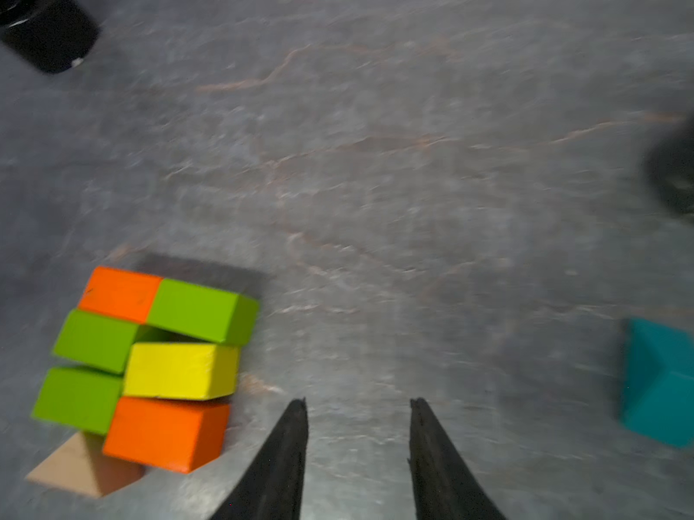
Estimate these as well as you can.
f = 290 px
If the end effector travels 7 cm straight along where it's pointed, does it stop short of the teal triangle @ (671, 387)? No.
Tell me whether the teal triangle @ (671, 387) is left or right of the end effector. Right.
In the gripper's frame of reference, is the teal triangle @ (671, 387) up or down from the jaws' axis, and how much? 3.0 cm down.
